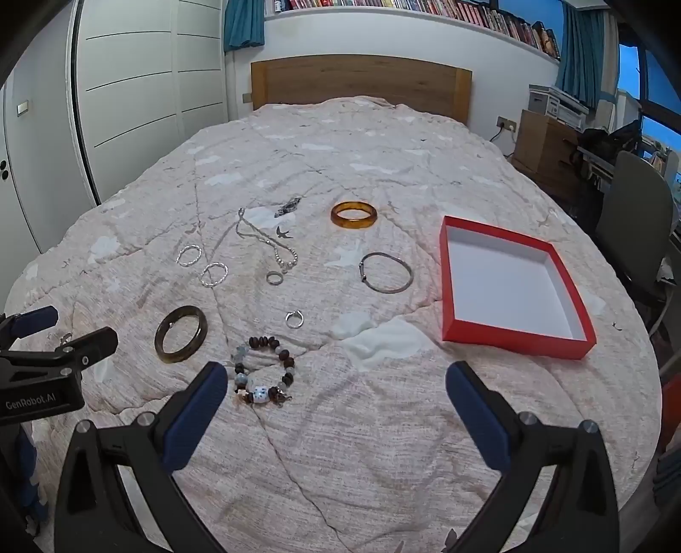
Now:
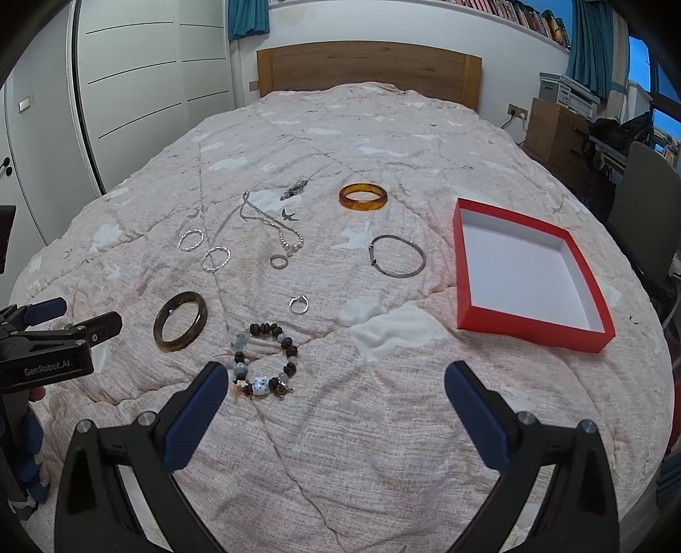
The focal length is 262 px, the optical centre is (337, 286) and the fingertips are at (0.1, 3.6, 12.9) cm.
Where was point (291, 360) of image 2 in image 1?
[289, 371]
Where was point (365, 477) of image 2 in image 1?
[361, 477]
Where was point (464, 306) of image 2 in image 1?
[448, 319]
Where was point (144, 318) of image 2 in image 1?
[146, 330]
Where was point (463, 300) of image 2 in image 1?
[447, 314]
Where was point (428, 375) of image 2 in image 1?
[415, 383]
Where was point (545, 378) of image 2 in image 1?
[527, 385]
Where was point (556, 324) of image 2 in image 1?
[538, 334]
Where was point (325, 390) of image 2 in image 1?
[321, 397]
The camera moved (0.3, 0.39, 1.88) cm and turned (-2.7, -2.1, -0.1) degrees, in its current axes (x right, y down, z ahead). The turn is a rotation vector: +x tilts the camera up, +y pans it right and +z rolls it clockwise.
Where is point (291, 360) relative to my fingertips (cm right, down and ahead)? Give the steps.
Same point in image 1: (289, 371)
Lens distortion: small
With the camera's turn undone = (289, 371) rotated by (2.7, 2.1, 0.1) degrees = (299, 357)
Disparity in x = 299 - 291 = 8 px, too small to triangulate
Estimated depth ≈ 20.9 cm
Right of the camera ≈ -3.8 cm
Down from the camera ≈ 6.2 cm
From the fingertips = (right, down, depth) - fingertips = (-3.8, 6.2, 20.9) - (0.1, 3.6, 12.9) = (-3.9, 2.6, 8.0) cm
If I closed now, would that point be between the fingertips? no
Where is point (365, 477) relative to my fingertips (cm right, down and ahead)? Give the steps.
Same point in image 1: (361, 477)
Lens distortion: too large to triangulate
Estimated depth ≈ 14.2 cm
Right of the camera ≈ 2.0 cm
Down from the camera ≈ 13.0 cm
From the fingertips = (right, down, depth) - fingertips = (2.0, 13.0, 14.2) - (0.1, 3.6, 12.9) = (1.9, 9.4, 1.3) cm
If I closed now, would that point be between the fingertips? no
